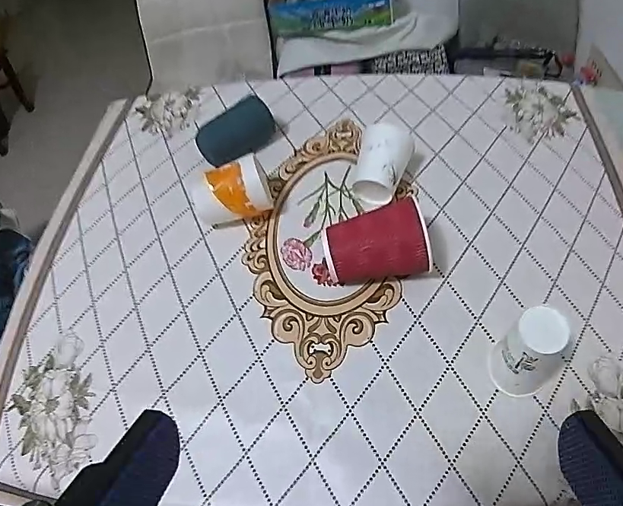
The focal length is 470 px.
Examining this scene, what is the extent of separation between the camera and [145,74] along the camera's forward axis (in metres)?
2.25

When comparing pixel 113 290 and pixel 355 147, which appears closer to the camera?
pixel 113 290

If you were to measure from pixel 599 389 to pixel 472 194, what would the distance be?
0.985 ft

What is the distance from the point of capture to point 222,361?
49.2 centimetres

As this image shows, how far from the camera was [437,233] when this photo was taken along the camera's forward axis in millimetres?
559

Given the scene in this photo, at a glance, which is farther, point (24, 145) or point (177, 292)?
point (24, 145)

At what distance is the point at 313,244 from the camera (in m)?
0.57

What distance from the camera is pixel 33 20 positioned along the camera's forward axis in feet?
10.67

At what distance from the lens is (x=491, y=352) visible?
17.81 inches

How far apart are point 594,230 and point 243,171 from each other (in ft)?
1.51

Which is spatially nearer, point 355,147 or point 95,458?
point 95,458

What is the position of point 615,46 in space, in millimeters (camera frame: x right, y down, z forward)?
(812, -588, 988)

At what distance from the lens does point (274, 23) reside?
47.34 inches

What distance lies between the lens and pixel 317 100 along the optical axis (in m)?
0.74

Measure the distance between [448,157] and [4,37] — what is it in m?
4.30

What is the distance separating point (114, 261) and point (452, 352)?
445mm

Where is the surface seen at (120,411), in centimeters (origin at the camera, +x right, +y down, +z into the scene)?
(-21.7, 17.1, 46.8)

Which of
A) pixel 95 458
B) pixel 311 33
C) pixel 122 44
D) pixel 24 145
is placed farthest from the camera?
pixel 122 44

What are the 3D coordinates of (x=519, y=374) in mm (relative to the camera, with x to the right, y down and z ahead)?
(195, 115, 400)

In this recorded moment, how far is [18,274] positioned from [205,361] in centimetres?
81.4

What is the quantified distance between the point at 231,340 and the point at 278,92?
45.5 cm

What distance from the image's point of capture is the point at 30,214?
175.2cm

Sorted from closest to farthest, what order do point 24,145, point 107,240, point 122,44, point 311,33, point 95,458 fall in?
point 95,458, point 107,240, point 311,33, point 24,145, point 122,44
